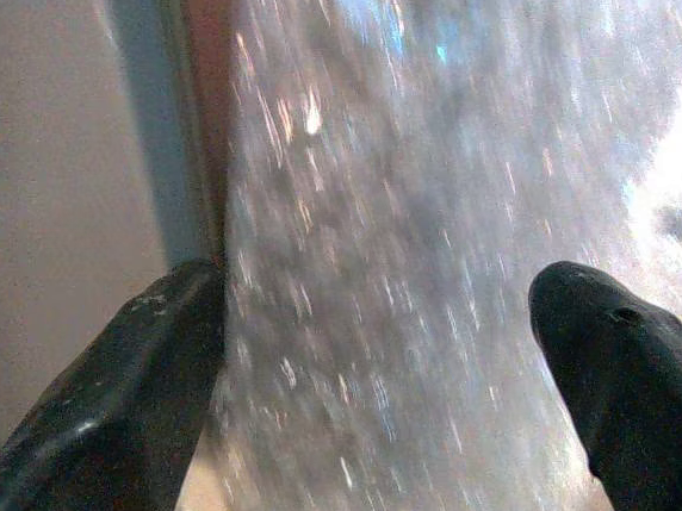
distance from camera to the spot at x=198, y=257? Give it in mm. It's roughly 92 mm from the lens.
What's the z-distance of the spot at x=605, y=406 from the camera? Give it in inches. Around 2.8 in.
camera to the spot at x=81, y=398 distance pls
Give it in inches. That's 2.5 in.
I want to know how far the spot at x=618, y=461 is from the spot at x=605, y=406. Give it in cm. Looks like 0.8 cm.
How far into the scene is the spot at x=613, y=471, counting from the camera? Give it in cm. The depth is 6.9 cm.
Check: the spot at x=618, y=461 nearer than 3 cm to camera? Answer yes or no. no
